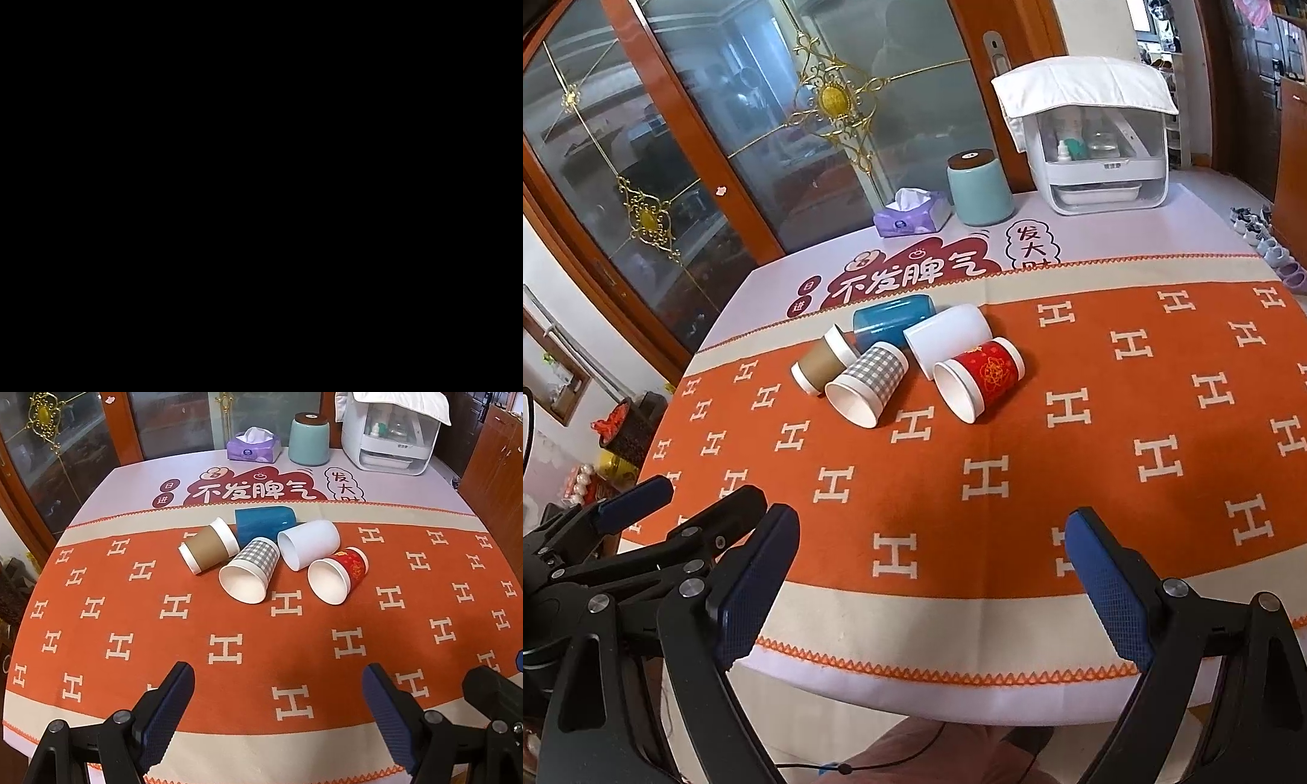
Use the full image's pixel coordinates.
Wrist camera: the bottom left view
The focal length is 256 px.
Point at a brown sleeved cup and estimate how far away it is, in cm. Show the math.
Location: (208, 550)
Edge pixels: (185, 563), (233, 532)
Apparent size = √((233 − 185)² + (563 − 532)²) = 57 px
True size ≈ 9.0 cm
Distance = focal length × true size / apparent size = 256 × 9.0 / 57 = 40.4 cm
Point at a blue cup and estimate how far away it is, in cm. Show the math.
Location: (264, 521)
Edge pixels: (236, 528), (296, 521)
Apparent size = √((296 − 236)² + (528 − 521)²) = 60 px
True size ≈ 10.3 cm
Distance = focal length × true size / apparent size = 256 × 10.3 / 60 = 43.9 cm
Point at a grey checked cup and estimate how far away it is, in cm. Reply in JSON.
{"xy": [250, 574], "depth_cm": 36.8}
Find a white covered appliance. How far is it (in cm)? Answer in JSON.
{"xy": [391, 433], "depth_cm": 55.0}
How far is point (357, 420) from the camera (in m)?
0.538
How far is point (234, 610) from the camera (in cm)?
38.6
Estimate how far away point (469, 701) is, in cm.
8.6
